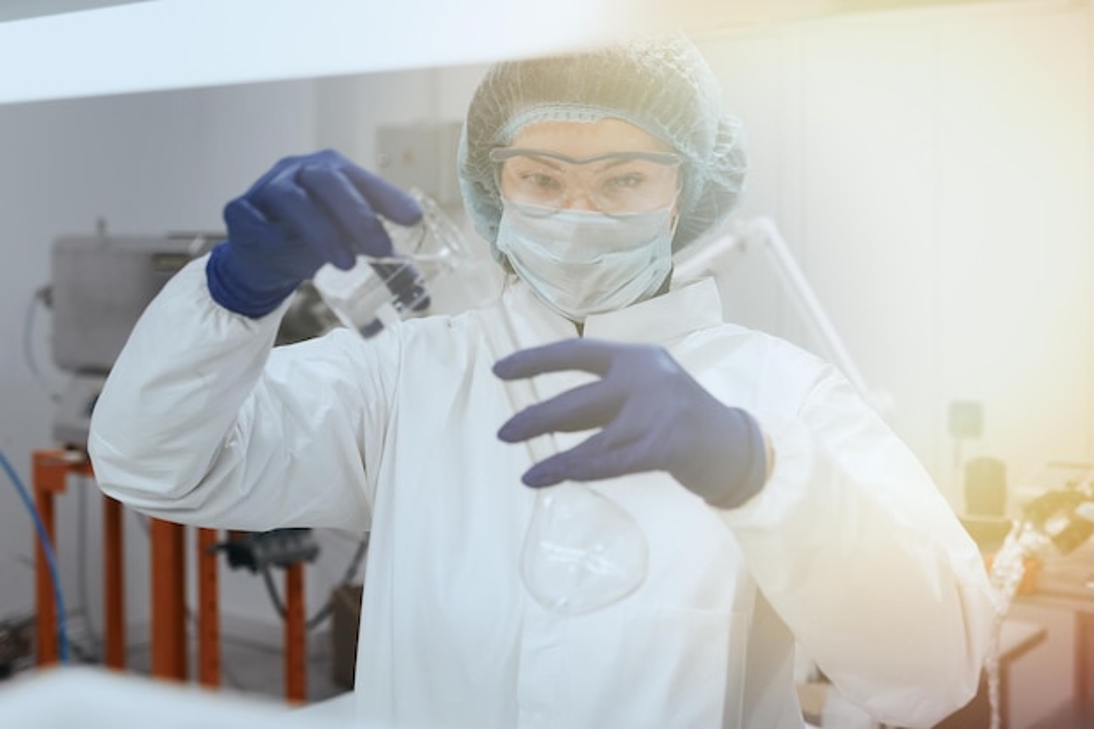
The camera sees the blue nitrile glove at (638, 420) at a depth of 1.23 meters.
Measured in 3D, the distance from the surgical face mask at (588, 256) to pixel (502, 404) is 0.14 meters.
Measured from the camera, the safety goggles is 1.40 meters away.
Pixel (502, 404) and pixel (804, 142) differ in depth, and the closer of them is pixel (502, 404).
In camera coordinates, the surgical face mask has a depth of 1.39 meters.
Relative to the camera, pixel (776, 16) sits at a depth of 1.57 meters.
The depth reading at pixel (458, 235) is 1.47 meters.
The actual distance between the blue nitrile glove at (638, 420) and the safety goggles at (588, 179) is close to 0.25 meters.
